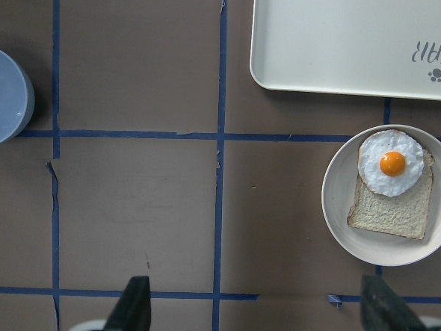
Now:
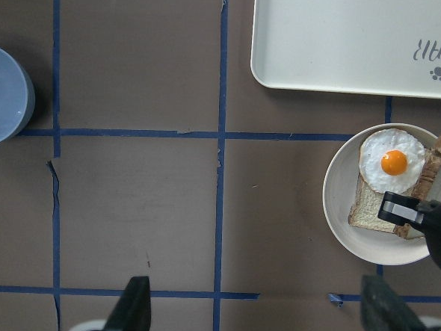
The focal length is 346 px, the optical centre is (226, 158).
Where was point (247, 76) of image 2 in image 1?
[246, 78]
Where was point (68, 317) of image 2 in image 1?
[67, 317]
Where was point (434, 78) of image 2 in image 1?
[433, 79]
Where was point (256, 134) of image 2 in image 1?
[255, 136]
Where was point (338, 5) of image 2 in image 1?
[337, 7]
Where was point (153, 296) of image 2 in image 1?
[153, 297]
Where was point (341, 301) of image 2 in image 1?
[340, 302]
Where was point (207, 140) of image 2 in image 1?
[206, 142]
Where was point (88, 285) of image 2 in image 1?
[88, 286]
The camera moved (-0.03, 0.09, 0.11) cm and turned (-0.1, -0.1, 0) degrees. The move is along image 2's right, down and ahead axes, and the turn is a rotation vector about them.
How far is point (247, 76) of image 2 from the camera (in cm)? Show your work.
Same point in image 1: (246, 78)
Lens distortion: small
Corrected for the turn = (246, 78) rotated by (0.1, 0.1, 0) degrees = (247, 77)
Shift in y = 77 - 76 = 1 px, too small to triangulate
Depth by eye ≈ 50.3 cm
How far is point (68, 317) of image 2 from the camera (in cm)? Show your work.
Same point in image 1: (67, 317)
Lens distortion: small
Corrected for the turn = (67, 317) rotated by (0.1, 0.1, 0) degrees = (68, 316)
Shift in y = 316 - 317 = -1 px, too small to triangulate
Depth by eye ≈ 52.7 cm
